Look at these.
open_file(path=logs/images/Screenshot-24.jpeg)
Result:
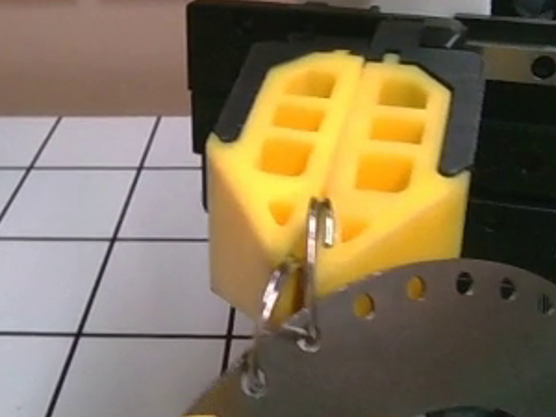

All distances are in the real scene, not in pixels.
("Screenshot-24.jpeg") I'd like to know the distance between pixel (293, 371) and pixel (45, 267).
45.3 cm
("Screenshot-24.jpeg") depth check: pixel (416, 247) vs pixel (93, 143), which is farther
Pixel (93, 143)
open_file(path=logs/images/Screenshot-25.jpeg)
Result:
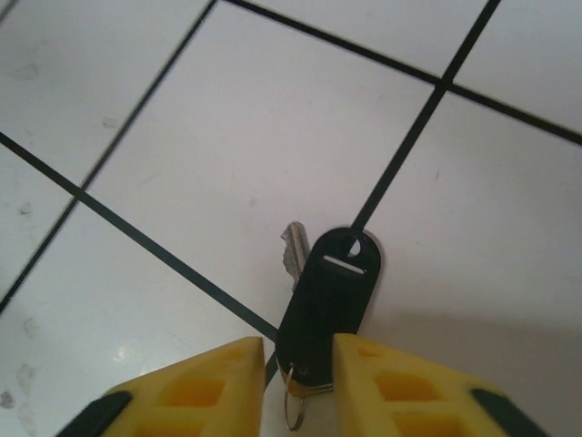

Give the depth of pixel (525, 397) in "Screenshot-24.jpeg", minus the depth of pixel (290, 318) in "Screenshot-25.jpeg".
3.4 cm
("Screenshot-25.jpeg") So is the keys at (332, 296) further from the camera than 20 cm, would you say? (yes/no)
No
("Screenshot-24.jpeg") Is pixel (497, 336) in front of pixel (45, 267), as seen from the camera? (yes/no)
Yes
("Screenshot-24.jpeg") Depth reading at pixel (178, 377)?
45.2 cm
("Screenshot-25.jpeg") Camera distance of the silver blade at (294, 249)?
11.8 cm
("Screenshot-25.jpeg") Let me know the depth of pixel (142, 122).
14.2 cm
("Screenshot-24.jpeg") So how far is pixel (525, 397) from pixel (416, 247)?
4.2 cm
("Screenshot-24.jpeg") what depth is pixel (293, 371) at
12.2 cm
